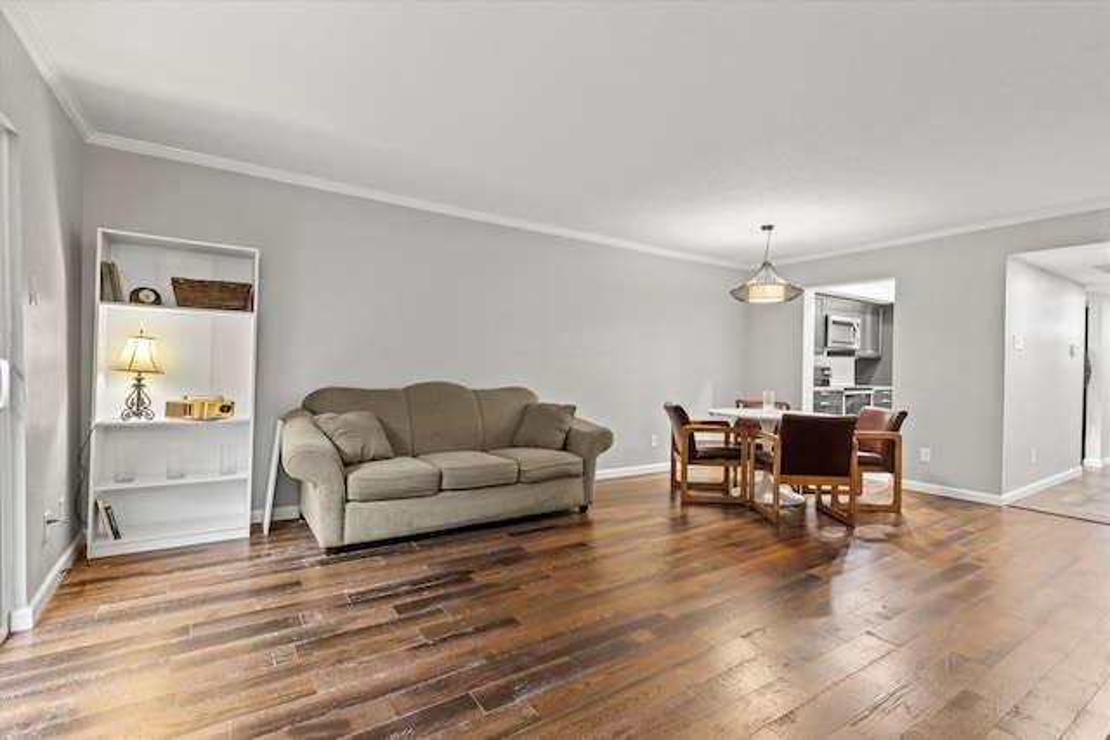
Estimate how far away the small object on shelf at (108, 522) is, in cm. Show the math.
Opposite edges: (100, 499), (115, 540)
Real span ≈ 24.7 cm
Span in the image = √((115 - 100)² + (540 - 499)²) = 44 px
Focal length ≈ 550 px
Depth = focal length × real span / span in the image = 550 × 24.7 / 44 = 308.8 cm
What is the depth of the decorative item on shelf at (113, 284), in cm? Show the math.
Opposite edges: (110, 260), (112, 302)
Real span ≈ 23.7 cm
Span in the image = √((112 - 110)² + (302 - 260)²) = 42 px
Depth = focal length × real span / span in the image = 550 × 23.7 / 42 = 310.4 cm
